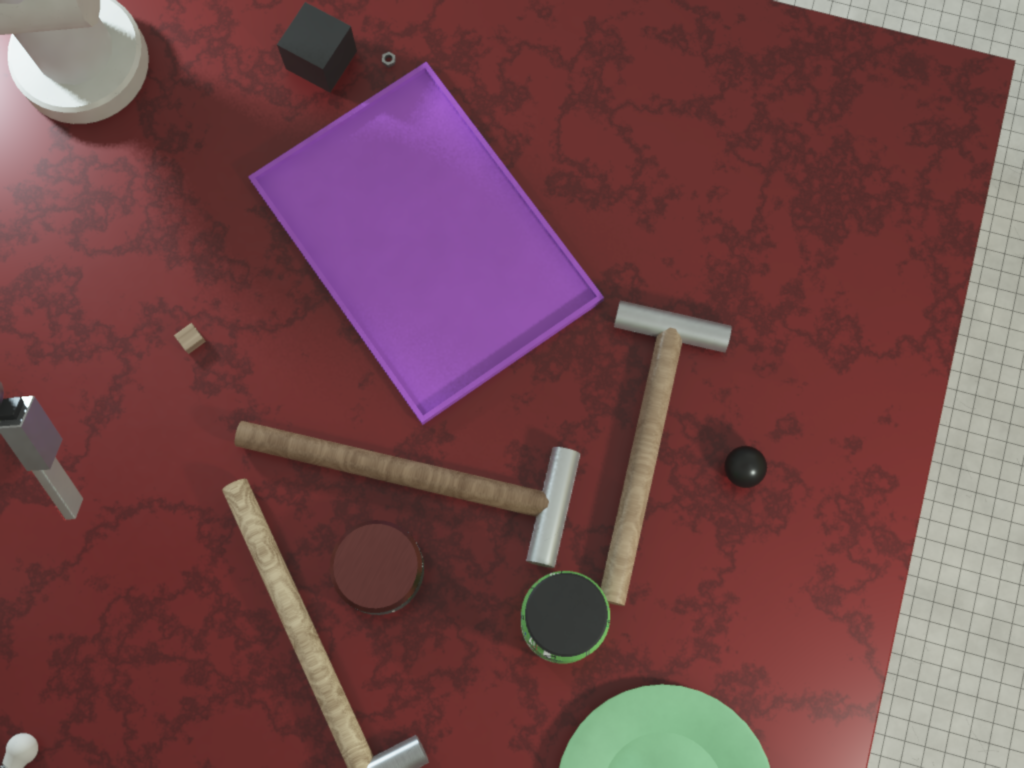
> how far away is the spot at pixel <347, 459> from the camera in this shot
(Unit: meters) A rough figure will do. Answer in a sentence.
I'd say 1.3 metres.
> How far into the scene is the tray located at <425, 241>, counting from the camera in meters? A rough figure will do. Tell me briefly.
Estimated at 1.3 metres.
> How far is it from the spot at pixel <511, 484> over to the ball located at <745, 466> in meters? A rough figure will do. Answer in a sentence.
That's roughly 0.2 metres.
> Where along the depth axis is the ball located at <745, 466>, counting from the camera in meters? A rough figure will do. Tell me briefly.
Roughly 1.2 metres.
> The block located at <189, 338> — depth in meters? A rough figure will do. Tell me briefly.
Around 1.3 metres.
